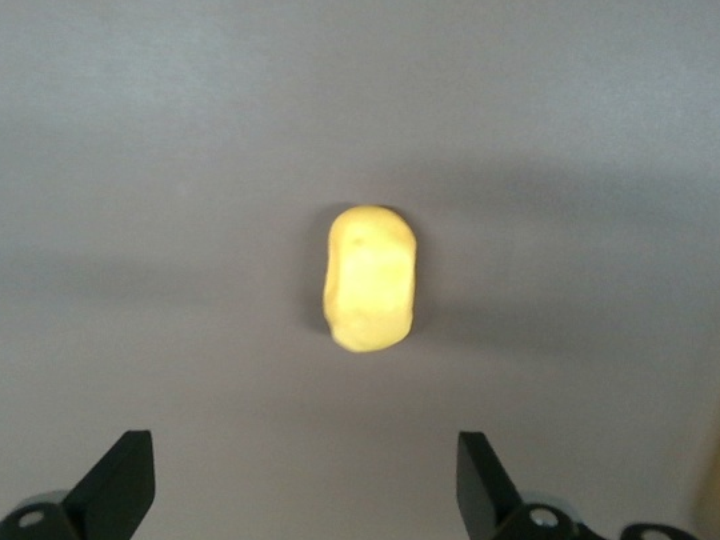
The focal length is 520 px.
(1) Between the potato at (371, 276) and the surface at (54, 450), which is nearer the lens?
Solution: the potato at (371, 276)
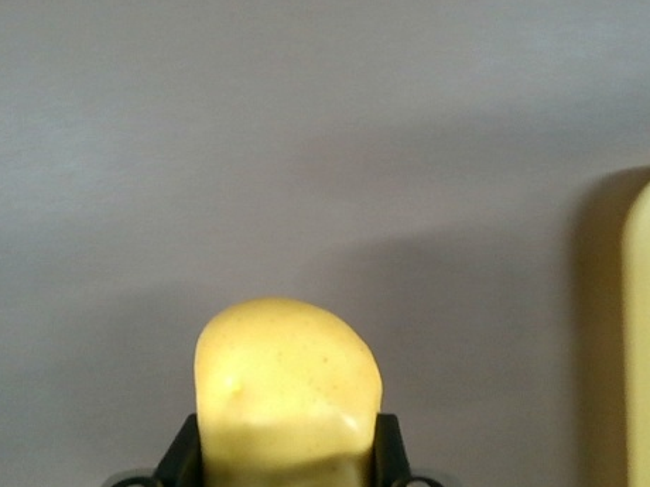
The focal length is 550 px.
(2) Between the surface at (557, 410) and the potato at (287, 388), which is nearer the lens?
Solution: the potato at (287, 388)
